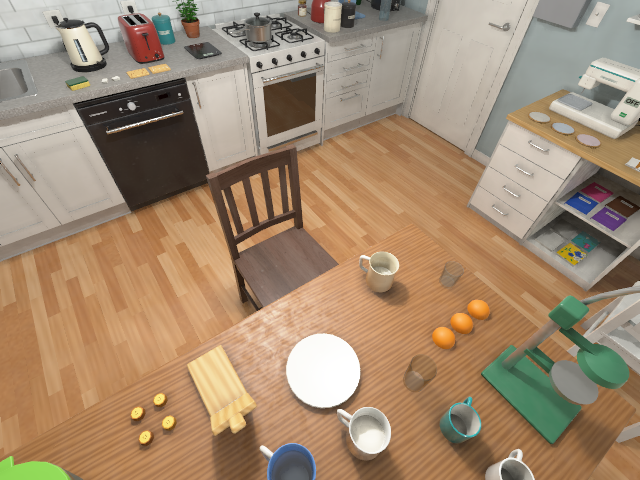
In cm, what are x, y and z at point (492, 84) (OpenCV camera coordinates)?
(135.0, -121.7, 265.8)

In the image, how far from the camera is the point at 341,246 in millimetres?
2322

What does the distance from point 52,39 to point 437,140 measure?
9.765 feet

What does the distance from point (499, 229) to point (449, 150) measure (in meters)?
0.995

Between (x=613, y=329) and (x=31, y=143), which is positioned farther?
(x=31, y=143)

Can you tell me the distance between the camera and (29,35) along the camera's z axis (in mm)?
1949

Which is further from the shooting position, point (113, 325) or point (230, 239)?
point (113, 325)

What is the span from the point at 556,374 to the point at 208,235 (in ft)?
6.736

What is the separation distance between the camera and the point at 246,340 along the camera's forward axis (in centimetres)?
107.2

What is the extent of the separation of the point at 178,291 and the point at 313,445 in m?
1.443

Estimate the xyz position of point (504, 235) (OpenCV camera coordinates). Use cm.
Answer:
(132.8, -3.2, 244.4)

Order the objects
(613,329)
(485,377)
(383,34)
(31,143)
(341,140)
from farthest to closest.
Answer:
(341,140), (383,34), (31,143), (613,329), (485,377)

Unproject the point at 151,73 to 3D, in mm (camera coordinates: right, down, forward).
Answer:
(-955, -943, 1925)

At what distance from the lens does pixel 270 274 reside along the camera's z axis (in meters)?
1.598

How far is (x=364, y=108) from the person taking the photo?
312.0 centimetres

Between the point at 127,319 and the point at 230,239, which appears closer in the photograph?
the point at 230,239

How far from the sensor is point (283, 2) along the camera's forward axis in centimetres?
266.6

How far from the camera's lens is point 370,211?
8.396 feet

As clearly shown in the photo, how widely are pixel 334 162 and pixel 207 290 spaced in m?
1.549

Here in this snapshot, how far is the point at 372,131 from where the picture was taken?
10.814ft

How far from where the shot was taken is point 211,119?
91.08 inches

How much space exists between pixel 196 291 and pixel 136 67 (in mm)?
1351

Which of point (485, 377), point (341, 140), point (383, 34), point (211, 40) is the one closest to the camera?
point (485, 377)
